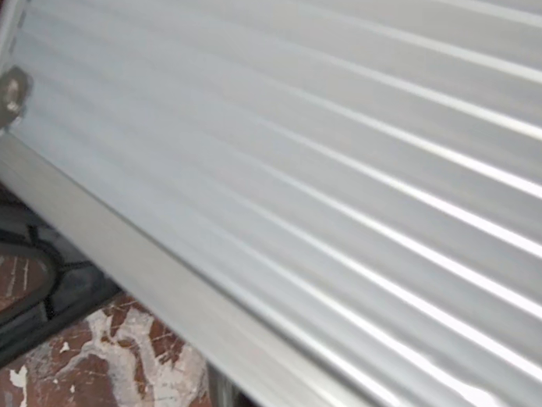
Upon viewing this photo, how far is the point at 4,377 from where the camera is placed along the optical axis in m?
0.204

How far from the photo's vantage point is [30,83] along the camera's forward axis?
135 millimetres

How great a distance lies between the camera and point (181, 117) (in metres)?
0.101

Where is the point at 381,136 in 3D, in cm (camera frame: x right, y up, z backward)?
(1.7, 0.9, -7.9)

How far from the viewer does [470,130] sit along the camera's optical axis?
0.073m

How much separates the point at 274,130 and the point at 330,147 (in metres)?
0.011

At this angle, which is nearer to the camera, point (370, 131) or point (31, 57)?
point (370, 131)

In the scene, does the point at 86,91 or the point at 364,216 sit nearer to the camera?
the point at 364,216

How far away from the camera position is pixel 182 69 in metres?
0.103

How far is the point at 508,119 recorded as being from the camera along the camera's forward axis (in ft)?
0.231

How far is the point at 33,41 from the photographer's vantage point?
0.449 ft

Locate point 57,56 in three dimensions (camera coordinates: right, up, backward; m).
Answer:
(-0.049, 0.031, -0.130)

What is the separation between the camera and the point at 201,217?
0.310 feet

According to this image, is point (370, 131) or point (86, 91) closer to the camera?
point (370, 131)

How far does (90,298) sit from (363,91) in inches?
2.76

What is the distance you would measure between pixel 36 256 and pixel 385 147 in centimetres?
7.4

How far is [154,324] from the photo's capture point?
165 mm

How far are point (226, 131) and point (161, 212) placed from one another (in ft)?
0.064

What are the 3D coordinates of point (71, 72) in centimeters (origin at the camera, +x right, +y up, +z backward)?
(-4.5, 2.7, -12.5)

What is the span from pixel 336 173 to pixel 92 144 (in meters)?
0.060
